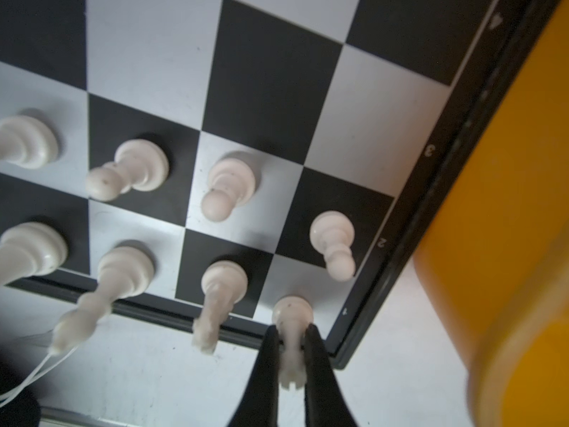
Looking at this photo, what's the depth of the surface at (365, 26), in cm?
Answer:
6.5 cm, roughly.
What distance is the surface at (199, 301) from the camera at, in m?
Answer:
0.108 m, roughly.
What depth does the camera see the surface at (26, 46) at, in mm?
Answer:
I'd say 70 mm.
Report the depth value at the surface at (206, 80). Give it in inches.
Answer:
About 2.8 in from the camera.
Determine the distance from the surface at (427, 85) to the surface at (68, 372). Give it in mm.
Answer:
248 mm
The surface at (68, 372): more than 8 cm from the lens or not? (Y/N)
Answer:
Y
